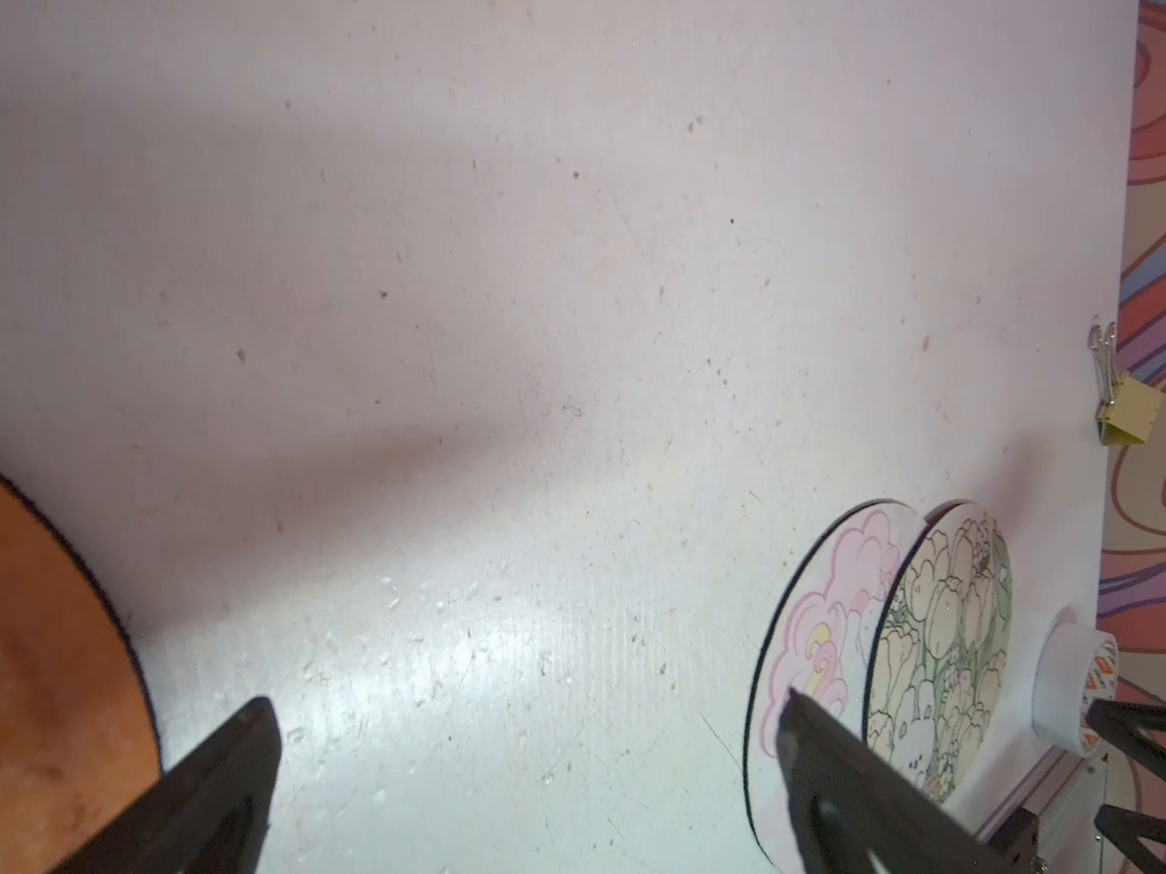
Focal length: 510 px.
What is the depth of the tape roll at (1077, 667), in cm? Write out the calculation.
Actual size ≈ 8.6 cm
Edges: (1056, 745), (1092, 629)
Size in the image = √((1092 − 1056)² + (745 − 629)²) = 121 px
Distance from the camera = focal length × actual size ÷ size in the image = 510 × 8.6 ÷ 121 = 36.2 cm
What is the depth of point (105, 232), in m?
0.101
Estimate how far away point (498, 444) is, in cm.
14.7
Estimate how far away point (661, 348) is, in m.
0.175
